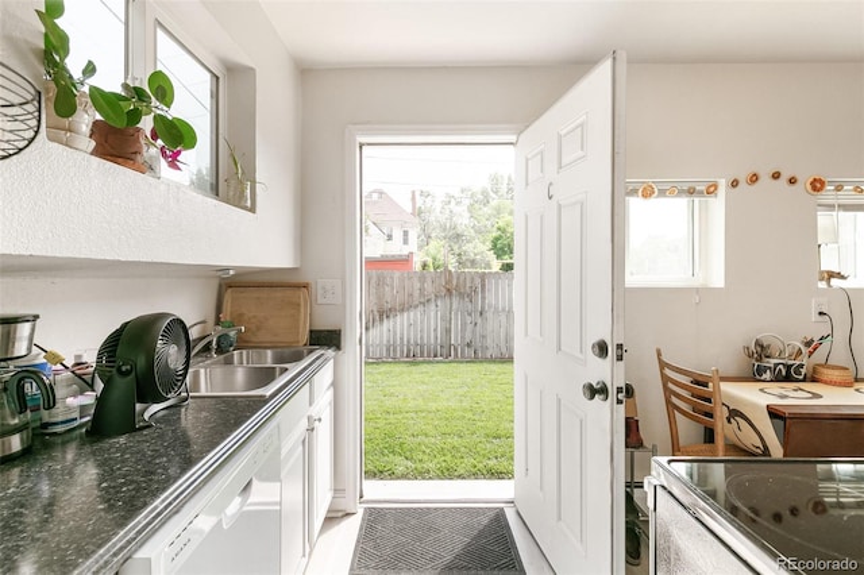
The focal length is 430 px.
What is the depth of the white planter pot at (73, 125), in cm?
86.1
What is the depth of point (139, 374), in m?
1.000
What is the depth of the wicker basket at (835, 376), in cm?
212.7
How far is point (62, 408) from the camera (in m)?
1.013
